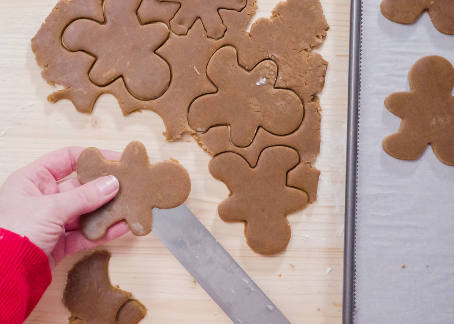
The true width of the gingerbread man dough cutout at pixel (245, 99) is 7.0 centimetres.
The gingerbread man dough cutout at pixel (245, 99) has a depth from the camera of 39.2 centimetres.
